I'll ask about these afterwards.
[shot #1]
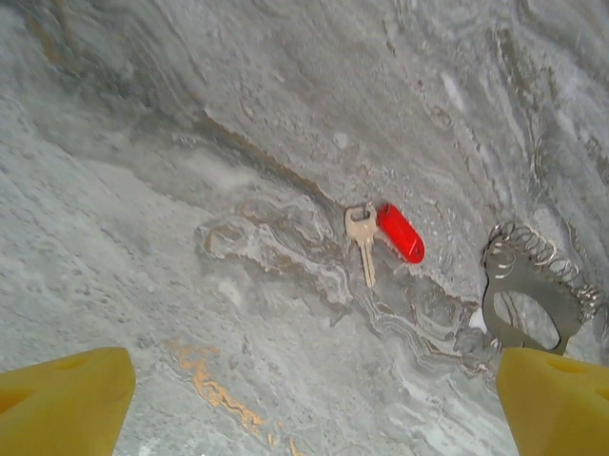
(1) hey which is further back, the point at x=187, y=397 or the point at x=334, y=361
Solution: the point at x=334, y=361
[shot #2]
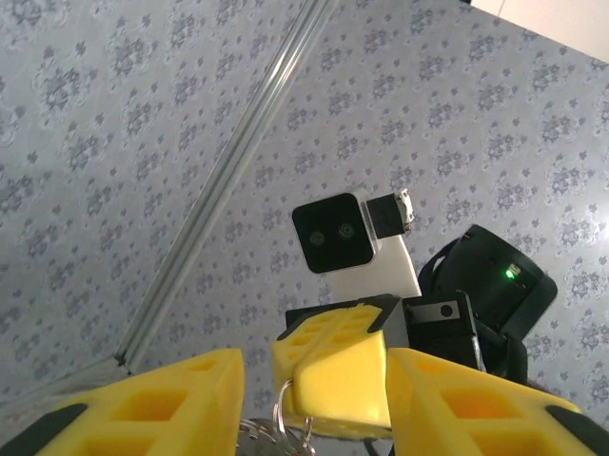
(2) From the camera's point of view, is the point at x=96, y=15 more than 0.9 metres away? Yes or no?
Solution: no
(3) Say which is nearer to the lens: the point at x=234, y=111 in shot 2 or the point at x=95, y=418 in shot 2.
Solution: the point at x=95, y=418 in shot 2
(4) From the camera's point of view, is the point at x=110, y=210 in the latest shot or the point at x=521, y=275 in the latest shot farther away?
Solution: the point at x=110, y=210 in the latest shot
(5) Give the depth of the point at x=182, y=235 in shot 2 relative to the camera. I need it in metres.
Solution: 0.767 metres
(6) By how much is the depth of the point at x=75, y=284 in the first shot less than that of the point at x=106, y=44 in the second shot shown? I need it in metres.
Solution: 0.240 metres
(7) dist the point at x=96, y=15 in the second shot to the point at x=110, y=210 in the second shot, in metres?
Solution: 0.272 metres
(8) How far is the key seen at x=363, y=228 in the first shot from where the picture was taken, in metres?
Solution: 0.242 metres
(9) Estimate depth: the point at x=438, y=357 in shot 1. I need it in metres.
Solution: 0.271 metres
